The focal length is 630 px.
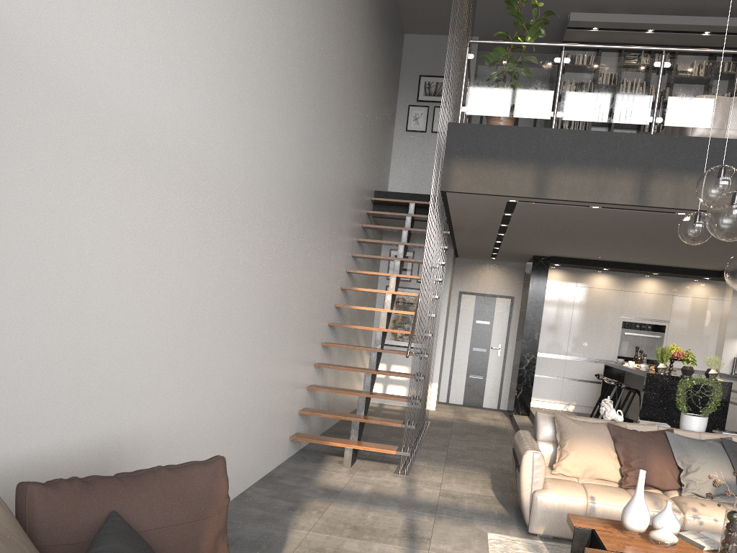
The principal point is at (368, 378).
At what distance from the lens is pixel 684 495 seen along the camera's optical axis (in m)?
4.69

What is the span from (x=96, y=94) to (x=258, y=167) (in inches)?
76.4

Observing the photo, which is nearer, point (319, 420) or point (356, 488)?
point (356, 488)

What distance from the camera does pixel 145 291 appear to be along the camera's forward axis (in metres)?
3.10

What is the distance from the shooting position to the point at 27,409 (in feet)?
7.76

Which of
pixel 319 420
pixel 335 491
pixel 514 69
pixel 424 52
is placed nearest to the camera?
pixel 335 491

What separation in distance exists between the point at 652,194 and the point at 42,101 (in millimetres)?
4827

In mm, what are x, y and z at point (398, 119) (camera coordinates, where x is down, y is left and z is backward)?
(-4199, -483, -10181)

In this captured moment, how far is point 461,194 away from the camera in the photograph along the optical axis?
227 inches

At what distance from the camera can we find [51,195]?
7.72 feet

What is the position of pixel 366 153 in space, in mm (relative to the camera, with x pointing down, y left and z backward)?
(-2928, 23, -8187)

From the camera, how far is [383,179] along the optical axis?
385 inches

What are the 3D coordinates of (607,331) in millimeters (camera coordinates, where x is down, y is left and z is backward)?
(-760, -3815, -10072)

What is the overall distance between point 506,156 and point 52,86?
4.14m

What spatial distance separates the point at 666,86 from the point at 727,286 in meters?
5.33

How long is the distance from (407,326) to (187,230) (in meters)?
7.15

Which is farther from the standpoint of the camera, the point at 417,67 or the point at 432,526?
the point at 417,67

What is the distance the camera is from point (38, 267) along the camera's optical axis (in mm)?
2330

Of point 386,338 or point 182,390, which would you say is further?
point 386,338

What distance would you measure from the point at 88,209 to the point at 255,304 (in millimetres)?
2147

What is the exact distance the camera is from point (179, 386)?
11.8 ft

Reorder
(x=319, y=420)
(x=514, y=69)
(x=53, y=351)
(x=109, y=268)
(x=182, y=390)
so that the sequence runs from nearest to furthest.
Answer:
(x=53, y=351) → (x=109, y=268) → (x=182, y=390) → (x=514, y=69) → (x=319, y=420)

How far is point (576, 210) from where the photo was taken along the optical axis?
5.94m
